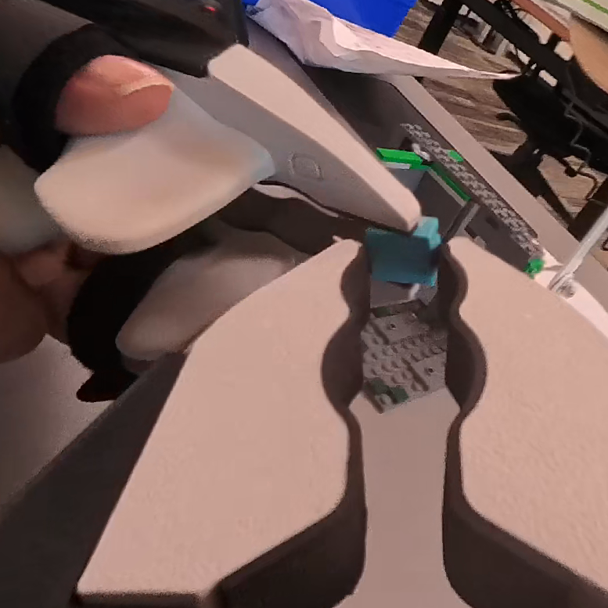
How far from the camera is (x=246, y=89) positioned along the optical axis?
0.135 metres

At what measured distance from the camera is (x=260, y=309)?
0.107m

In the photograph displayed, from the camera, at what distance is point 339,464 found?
78 millimetres

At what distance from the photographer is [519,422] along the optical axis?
79 millimetres

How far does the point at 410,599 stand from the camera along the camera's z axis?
227 mm

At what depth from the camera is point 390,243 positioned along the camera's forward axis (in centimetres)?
13.9
